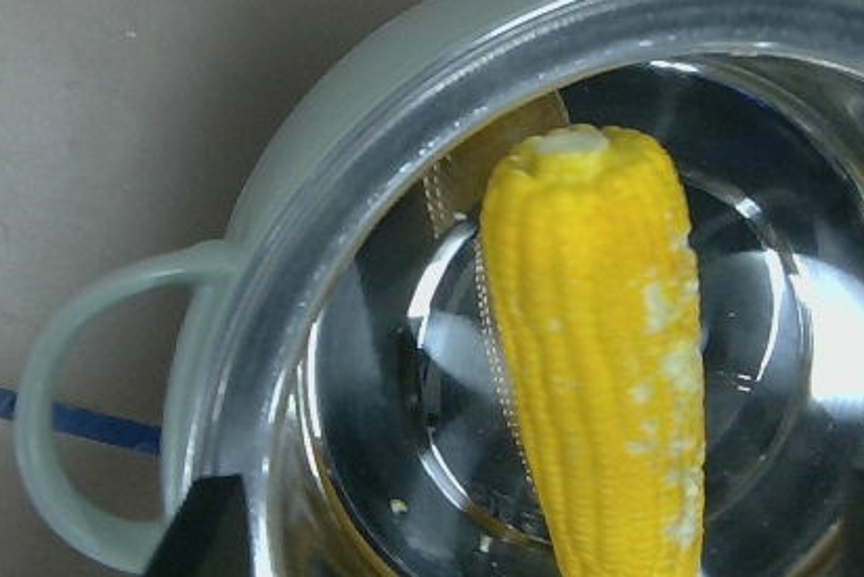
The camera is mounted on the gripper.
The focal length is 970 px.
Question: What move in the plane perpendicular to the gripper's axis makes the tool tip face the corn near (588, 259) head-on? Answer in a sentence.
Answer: To face the corn near (588, 259) head-on, the hand should translate 0.018 metres right and 0.021 metres up.

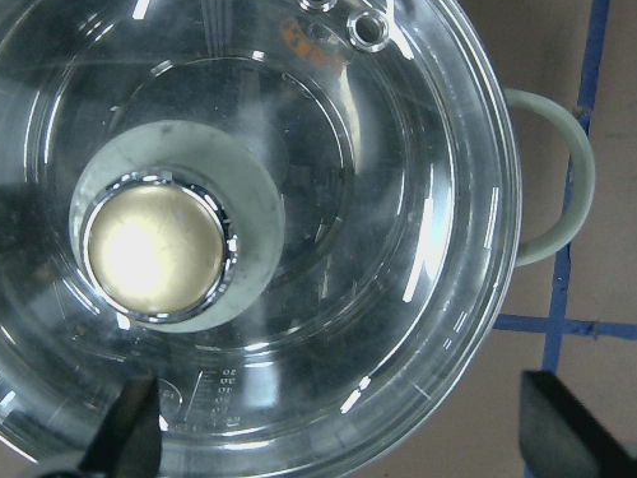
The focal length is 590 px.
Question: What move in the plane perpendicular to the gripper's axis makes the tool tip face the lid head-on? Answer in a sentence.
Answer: To face the lid head-on, the hand should translate 0.041 metres left and 0.061 metres up.

